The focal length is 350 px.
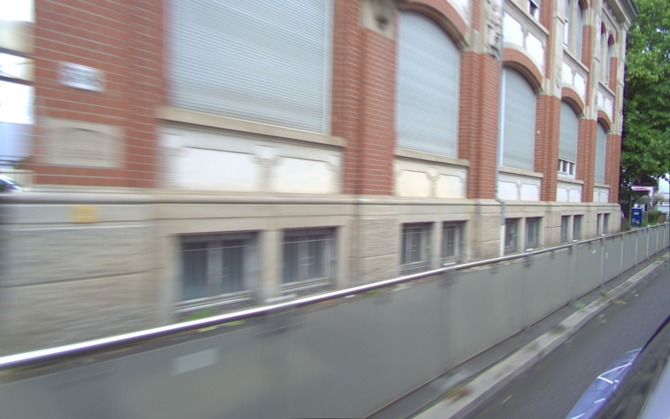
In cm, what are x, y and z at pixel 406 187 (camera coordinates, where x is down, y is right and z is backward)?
(-31, 139, -633)

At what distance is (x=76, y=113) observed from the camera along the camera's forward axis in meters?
3.00

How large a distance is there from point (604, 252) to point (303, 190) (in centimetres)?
556

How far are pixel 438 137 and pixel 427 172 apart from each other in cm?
103

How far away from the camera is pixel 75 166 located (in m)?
3.01

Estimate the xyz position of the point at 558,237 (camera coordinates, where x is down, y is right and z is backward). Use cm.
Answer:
(96, 710, -1077)

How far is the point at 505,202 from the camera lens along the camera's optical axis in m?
8.29

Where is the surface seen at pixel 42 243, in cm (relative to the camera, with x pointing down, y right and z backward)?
(30, -233, -280)

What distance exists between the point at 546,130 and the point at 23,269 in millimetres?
12221

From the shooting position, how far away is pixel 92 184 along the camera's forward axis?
3092mm

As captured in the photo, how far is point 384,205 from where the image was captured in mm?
5497

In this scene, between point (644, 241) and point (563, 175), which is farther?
point (563, 175)

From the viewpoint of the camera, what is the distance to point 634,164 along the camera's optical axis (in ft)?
63.2

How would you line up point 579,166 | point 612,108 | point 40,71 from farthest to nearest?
1. point 612,108
2. point 579,166
3. point 40,71

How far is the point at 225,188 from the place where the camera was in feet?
13.5

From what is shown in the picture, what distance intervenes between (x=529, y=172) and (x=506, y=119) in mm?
1678

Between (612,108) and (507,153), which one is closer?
(507,153)

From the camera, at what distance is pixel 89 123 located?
10.1ft

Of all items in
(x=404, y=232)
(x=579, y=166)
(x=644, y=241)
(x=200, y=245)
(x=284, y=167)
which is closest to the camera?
(x=200, y=245)

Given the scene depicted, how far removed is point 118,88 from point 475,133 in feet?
22.6

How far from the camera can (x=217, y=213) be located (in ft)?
12.7

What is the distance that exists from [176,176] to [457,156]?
5.62 metres
